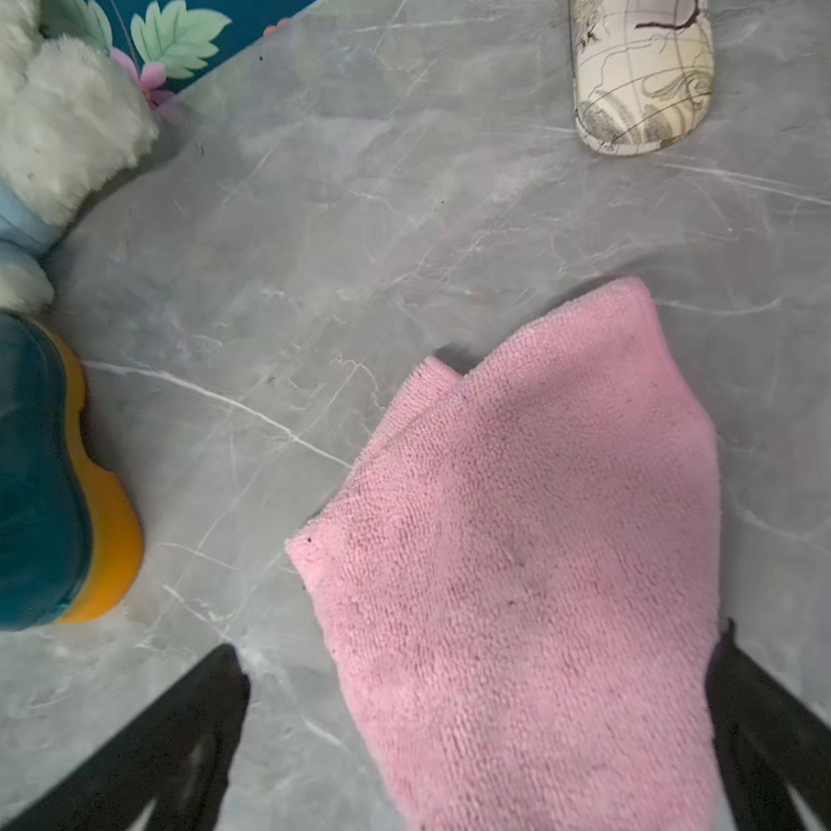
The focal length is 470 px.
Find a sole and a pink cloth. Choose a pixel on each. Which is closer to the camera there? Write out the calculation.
Sole: pixel (113, 521), depth ≈ 24.8 cm
Pink cloth: pixel (505, 561), depth ≈ 16.5 cm
Depths: 16.5 < 24.8
Closer: pink cloth
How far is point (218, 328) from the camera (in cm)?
29.1
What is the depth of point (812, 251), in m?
0.184
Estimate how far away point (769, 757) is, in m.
0.072
